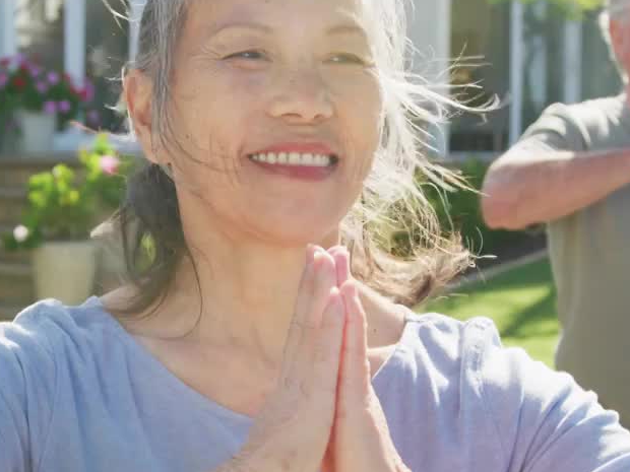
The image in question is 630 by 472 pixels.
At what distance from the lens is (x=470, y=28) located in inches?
522

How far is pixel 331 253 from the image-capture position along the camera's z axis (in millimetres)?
1284

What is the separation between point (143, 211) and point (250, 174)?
279 mm

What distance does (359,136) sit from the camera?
4.87 feet

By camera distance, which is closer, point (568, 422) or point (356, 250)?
point (568, 422)

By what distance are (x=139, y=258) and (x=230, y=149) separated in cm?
51

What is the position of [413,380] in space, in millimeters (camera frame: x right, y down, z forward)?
(102, 151, 1501)

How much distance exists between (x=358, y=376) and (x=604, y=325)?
189cm

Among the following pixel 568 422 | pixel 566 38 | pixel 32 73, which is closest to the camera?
pixel 568 422

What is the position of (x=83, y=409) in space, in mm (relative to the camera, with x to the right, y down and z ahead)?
(-229, 172, 1419)

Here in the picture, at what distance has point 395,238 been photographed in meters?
2.37

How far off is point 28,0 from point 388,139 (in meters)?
9.63

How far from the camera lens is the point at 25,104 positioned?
32.3 feet

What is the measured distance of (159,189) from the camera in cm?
170

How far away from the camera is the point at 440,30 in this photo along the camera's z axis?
507 inches

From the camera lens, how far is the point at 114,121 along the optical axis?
10.5m

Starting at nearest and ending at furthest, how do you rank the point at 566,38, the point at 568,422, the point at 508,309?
the point at 568,422 → the point at 508,309 → the point at 566,38

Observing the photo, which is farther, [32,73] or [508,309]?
[32,73]

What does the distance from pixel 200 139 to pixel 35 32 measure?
389 inches

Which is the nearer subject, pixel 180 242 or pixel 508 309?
pixel 180 242

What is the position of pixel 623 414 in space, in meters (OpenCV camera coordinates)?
(0.64, 0.37, 2.99)

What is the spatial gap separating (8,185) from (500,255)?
3263 mm

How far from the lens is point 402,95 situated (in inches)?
64.8
